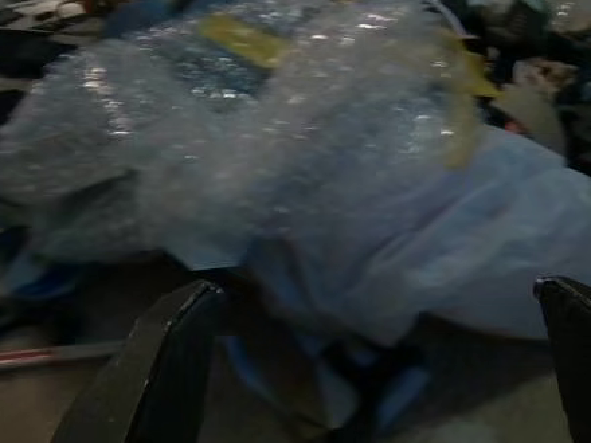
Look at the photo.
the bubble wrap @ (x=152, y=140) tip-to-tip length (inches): 7.4
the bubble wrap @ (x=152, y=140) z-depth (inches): 7.4
